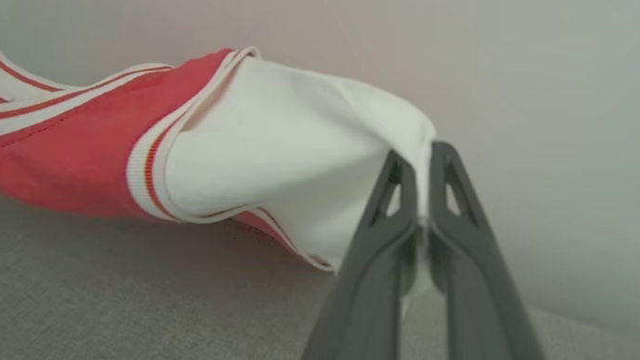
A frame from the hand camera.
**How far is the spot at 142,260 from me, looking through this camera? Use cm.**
Looks like 32.2 centimeters.

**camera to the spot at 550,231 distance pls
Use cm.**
I'd say 40.7 centimeters.

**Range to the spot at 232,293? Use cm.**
Close to 30.3 centimeters.

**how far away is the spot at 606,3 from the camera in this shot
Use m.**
0.276 meters.

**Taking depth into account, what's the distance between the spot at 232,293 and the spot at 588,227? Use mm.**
It comes to 309 millimeters.

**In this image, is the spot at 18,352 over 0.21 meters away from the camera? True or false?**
true

